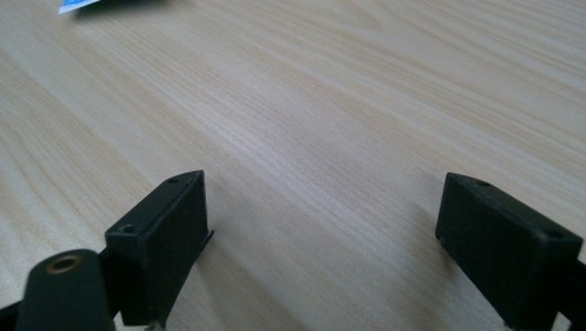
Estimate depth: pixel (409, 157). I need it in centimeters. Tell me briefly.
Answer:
The estimated depth of pixel (409, 157) from the camera is 11.7 cm.
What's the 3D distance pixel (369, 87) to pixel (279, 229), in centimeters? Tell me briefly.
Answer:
The segment joining pixel (369, 87) and pixel (279, 229) has a length of 7.6 cm.
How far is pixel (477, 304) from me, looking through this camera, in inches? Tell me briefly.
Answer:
Looking through the camera, pixel (477, 304) is about 3.6 in away.
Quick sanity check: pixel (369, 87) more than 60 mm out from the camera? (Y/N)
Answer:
Y
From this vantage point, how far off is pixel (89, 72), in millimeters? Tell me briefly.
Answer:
Measured from the camera, pixel (89, 72) is 141 mm away.
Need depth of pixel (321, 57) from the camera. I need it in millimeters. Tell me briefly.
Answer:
The distance between the lens and pixel (321, 57) is 145 mm.
